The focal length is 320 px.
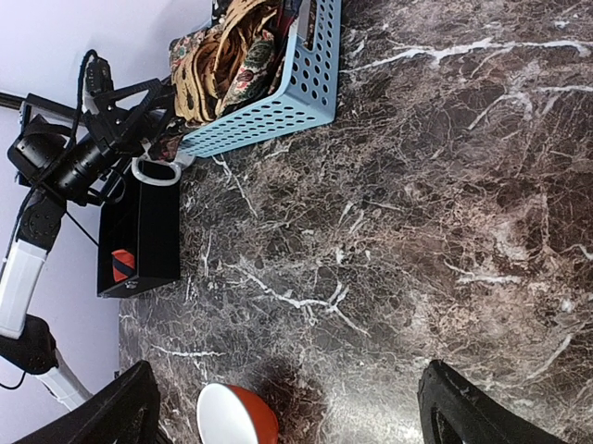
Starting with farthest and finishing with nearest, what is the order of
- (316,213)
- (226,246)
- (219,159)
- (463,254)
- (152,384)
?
(219,159) > (226,246) > (316,213) > (463,254) > (152,384)

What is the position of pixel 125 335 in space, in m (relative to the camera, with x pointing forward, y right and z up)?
(0.712, -0.419, -0.292)

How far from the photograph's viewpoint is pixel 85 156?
333 millimetres

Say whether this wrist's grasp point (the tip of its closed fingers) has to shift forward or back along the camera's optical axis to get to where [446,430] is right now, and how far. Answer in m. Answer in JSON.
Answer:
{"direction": "back", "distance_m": 0.018}

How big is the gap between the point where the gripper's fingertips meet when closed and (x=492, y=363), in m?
0.172

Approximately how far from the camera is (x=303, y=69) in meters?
0.271

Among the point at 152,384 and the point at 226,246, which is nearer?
the point at 152,384

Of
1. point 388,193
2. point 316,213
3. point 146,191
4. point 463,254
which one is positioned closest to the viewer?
point 463,254

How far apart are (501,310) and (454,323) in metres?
0.037

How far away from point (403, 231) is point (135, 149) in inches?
12.94

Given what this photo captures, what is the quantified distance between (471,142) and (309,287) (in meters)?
0.199

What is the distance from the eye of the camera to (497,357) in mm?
175

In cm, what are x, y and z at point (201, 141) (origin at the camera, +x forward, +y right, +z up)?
(40.2, -11.5, 10.8)

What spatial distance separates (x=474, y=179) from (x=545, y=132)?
0.067 meters

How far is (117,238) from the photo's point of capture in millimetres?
684

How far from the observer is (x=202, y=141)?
40.7 centimetres

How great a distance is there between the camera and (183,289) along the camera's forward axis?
0.498 meters

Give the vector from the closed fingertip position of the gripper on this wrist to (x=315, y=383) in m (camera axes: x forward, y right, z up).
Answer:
(0.190, 0.027, -0.106)

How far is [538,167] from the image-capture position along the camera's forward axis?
0.172m

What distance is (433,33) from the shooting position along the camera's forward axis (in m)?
0.241

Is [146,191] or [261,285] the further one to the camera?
[146,191]

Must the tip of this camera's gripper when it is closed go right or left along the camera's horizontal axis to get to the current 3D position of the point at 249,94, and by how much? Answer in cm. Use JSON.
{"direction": "left", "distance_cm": 3.6}

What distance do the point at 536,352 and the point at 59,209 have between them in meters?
0.509

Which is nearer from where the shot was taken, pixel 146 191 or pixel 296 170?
pixel 296 170

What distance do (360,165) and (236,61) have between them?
0.186 metres

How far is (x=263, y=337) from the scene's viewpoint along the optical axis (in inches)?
13.57

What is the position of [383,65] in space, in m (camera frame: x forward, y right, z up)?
(0.280, 0.095, 0.157)
